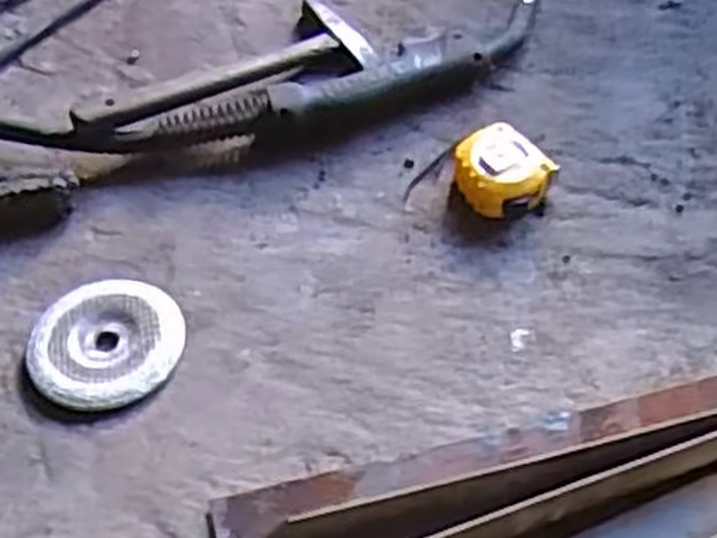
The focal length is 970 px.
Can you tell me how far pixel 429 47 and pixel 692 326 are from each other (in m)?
0.293

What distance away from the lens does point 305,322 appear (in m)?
0.631

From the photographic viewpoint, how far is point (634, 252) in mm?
666

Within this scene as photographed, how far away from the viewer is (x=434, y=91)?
0.741m

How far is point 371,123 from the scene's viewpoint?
72.3 cm

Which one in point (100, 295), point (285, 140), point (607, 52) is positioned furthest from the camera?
point (607, 52)

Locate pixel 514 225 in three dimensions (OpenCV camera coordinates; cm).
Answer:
(11.0, -3.1, 67.7)

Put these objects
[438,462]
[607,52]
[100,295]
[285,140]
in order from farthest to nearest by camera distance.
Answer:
[607,52] > [285,140] > [100,295] > [438,462]

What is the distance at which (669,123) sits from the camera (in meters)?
0.743

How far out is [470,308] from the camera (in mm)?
637

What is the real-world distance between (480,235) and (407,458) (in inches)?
7.03

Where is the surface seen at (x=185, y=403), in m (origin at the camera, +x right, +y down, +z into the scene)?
(-0.102, 0.078, 0.587)

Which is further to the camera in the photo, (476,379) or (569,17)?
(569,17)

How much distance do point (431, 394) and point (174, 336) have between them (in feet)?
0.532

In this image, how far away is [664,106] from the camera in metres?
0.748

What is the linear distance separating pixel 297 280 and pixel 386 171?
0.114 m

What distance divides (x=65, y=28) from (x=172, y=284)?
0.293m

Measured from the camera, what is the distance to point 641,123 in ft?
2.435

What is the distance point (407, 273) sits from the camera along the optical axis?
2.142 ft

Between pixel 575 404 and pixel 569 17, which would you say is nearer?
pixel 575 404

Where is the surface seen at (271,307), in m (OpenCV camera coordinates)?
(-0.056, 0.024, 0.637)

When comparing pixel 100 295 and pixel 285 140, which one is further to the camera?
pixel 285 140

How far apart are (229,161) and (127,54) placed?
0.153 m
